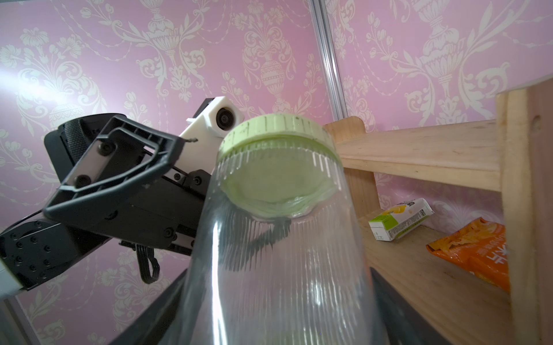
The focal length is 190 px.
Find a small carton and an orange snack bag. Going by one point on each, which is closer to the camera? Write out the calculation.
Small carton: at (397, 219), depth ≈ 42.2 cm
Orange snack bag: at (475, 254), depth ≈ 28.5 cm
Depths: 28.5 < 42.2
Closer: orange snack bag
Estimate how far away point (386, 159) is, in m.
0.239
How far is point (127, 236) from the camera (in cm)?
12.6
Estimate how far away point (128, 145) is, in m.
0.122
